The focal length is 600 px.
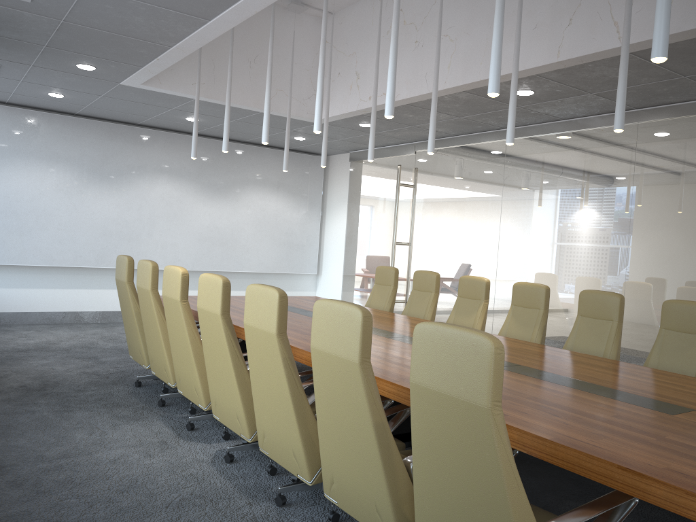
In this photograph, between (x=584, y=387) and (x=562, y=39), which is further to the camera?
(x=562, y=39)

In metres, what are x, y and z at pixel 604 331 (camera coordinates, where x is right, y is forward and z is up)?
(2.33, 5.48, -0.64)

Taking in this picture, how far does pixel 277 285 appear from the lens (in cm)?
1248

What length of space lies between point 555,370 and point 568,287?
12.8ft

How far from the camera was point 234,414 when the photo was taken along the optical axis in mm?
4270

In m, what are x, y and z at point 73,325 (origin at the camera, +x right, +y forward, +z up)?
(-4.59, 10.08, -1.07)

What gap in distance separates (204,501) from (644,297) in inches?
218

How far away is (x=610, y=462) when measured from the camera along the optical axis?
94.4 inches

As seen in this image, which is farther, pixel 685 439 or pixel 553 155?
pixel 553 155

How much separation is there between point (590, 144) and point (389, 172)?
4077 millimetres

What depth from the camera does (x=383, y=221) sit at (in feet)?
36.6

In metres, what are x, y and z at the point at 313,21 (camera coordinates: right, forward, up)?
(-0.51, 8.92, 3.54)

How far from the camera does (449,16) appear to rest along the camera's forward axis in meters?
6.77

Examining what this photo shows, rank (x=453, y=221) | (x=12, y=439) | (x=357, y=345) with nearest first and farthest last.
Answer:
(x=357, y=345) < (x=12, y=439) < (x=453, y=221)

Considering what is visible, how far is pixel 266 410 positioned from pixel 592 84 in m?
4.82

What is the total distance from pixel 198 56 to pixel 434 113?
145 inches

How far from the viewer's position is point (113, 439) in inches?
189

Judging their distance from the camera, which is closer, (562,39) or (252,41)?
(562,39)

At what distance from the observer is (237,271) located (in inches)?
461

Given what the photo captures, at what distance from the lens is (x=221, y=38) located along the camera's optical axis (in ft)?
26.7

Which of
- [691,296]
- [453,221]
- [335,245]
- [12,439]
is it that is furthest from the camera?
[335,245]

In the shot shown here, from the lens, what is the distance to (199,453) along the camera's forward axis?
15.2 feet

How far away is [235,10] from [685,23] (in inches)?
138
